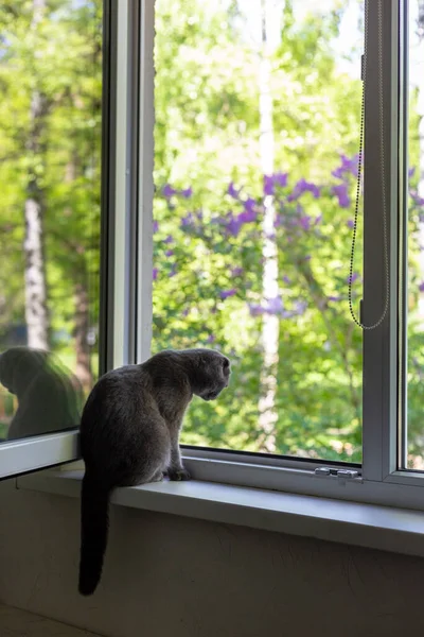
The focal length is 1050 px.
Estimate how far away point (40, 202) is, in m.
2.224
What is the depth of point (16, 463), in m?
1.920
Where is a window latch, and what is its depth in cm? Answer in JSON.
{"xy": [337, 472], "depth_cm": 195.1}
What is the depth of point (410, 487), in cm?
186.2
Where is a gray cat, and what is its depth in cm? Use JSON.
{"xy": [138, 436], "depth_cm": 194.4}
